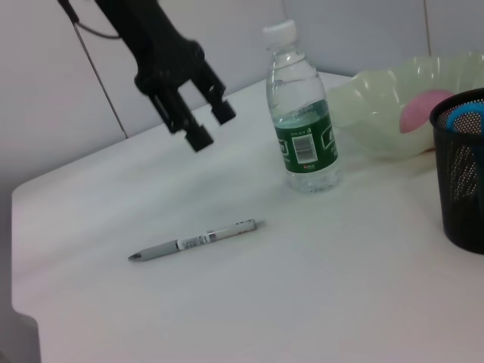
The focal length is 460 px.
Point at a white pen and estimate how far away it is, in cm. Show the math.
Pixel: (175, 246)
Opposite edges: (128, 259), (264, 221)
Apparent span = √((264 - 128)² + (259 - 221)²) = 141 px
Physical span ≈ 14.9 cm
Depth = focal length × physical span / apparent span = 460 × 14.9 / 141 = 48.6 cm
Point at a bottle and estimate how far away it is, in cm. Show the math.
Pixel: (296, 94)
Opposite edges: (278, 24), (319, 190)
Apparent span = √((319 - 278)² + (190 - 24)²) = 171 px
Physical span ≈ 17.8 cm
Depth = focal length × physical span / apparent span = 460 × 17.8 / 171 = 47.9 cm
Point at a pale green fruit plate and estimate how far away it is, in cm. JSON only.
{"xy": [367, 105], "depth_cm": 62.1}
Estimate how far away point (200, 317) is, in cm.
38.1
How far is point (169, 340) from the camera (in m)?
0.368
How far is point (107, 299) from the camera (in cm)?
44.1
